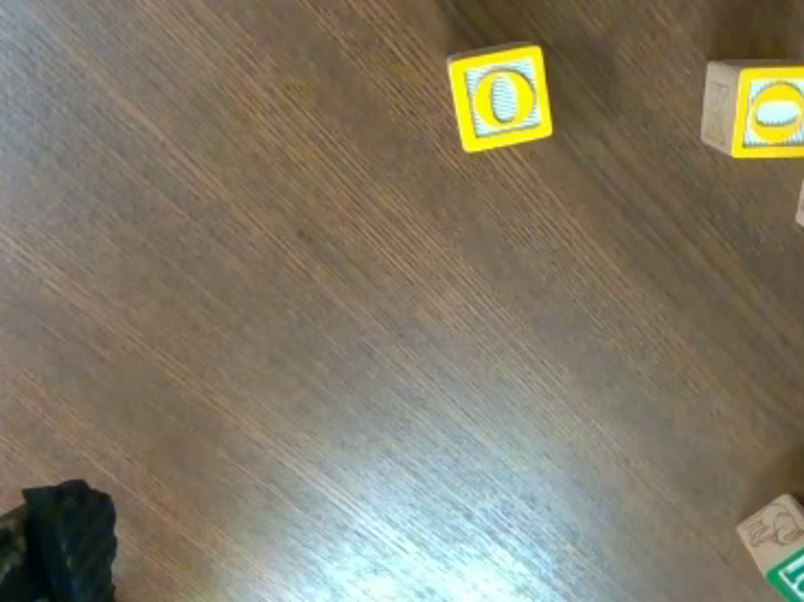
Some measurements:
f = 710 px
Input: For alignment with the yellow cube at (494, 75), is a left correction of the hand required? Reply YES or NO.
Output: NO
Input: Estimate the vertical offset, in the gripper's frame, from the end-effector axis to the yellow-faced wooden cube at (765, 97). [cm] Just the number. Count up as positive.
Output: 1.9
Input: Is the yellow-faced wooden cube at (765, 97) right of the gripper or left of it?
Output: right
Input: Give the along-axis distance from the fingertip plane to the yellow cube at (494, 75). [cm] Just the number.
Output: 16.3
